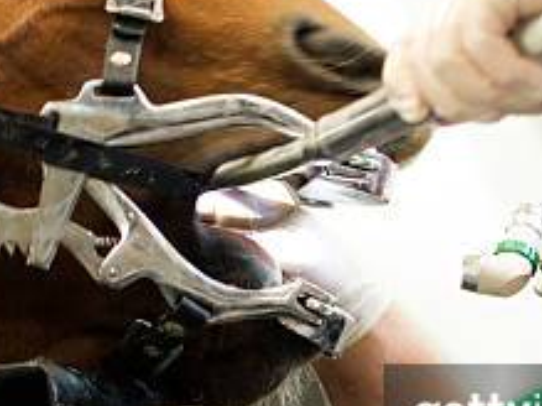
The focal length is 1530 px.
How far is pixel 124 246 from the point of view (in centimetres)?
94

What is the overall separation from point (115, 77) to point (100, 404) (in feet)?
0.66

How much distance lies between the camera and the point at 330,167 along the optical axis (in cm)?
102

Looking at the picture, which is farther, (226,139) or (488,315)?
(488,315)

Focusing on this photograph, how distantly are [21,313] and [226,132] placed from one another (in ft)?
0.60

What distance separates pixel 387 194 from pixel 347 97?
134 millimetres

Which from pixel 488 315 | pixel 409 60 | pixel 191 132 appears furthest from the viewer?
pixel 488 315

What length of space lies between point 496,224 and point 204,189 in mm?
2560

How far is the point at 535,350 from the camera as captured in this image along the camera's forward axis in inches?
132

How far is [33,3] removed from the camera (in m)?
0.99

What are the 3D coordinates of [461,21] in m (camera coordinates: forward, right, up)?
(0.72, 0.09, 0.09)

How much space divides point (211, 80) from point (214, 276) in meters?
0.13

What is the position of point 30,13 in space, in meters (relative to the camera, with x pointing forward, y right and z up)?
(0.98, -0.15, 0.12)

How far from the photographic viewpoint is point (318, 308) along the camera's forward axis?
3.36 feet

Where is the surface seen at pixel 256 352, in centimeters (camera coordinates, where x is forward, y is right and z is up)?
(102, -1, -10)

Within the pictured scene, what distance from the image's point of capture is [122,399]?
97 centimetres

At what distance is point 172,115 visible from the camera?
0.93 metres

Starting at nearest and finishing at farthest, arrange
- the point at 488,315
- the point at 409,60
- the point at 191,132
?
1. the point at 409,60
2. the point at 191,132
3. the point at 488,315

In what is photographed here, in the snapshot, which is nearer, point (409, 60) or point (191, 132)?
point (409, 60)

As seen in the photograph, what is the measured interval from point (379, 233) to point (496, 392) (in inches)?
7.6

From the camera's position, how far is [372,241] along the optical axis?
1.28m

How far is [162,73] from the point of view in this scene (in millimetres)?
964
